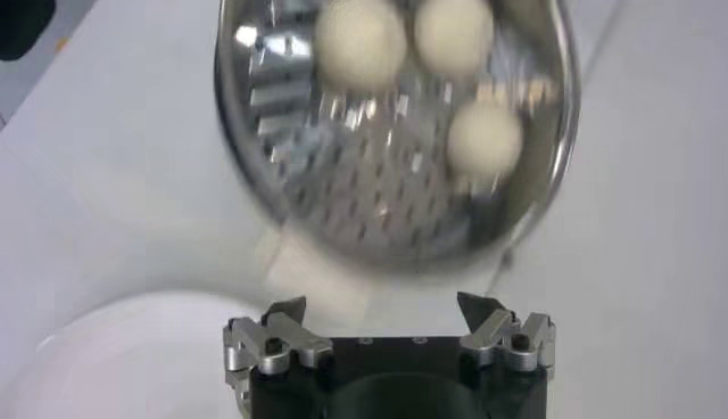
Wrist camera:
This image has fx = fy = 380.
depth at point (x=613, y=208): 523 mm
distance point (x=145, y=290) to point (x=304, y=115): 261 mm
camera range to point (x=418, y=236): 352 mm
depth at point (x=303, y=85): 303 mm
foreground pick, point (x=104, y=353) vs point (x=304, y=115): Point (x=304, y=115)
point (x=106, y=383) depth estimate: 380 mm
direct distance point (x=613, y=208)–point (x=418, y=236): 346 mm
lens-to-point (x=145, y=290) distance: 395 mm
